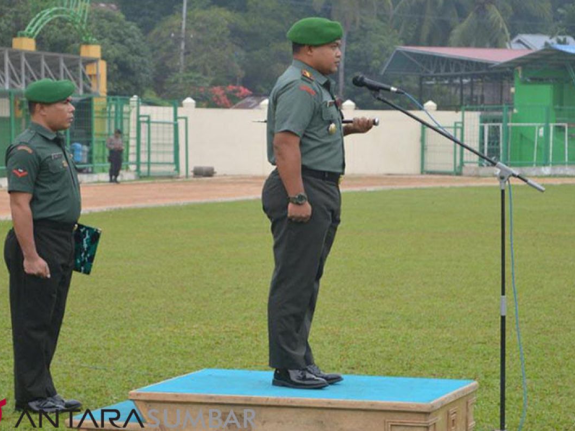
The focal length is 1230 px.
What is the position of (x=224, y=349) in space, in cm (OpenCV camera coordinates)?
(-46, 99, 900)

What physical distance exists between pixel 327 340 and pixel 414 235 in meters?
9.82

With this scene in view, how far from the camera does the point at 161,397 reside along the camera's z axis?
5853 mm

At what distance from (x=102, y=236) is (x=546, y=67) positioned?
104ft

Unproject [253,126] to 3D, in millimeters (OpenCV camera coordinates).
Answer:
(-1211, -3132, 43083)

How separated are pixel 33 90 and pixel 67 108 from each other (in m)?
0.23

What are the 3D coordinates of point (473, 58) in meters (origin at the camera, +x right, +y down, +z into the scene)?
(7.64, -6.44, 50.56)

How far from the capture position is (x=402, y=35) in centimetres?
7027

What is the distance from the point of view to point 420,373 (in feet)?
26.6

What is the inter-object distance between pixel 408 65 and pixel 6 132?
2666 cm

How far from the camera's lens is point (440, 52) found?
5220 centimetres

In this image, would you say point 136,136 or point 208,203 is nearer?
point 208,203

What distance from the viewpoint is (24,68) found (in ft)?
126

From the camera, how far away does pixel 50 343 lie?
23.3 feet

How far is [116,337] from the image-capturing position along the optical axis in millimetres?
9525

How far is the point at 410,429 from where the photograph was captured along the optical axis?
5487 mm

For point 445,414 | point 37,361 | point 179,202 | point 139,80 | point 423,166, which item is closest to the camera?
point 445,414

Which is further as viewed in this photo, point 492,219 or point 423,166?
point 423,166

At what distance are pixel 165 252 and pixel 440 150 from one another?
30.5 m

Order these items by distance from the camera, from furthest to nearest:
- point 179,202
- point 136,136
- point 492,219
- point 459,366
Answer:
1. point 136,136
2. point 179,202
3. point 492,219
4. point 459,366

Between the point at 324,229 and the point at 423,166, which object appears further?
the point at 423,166

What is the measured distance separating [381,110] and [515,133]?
43.7ft

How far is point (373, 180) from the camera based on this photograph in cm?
3994
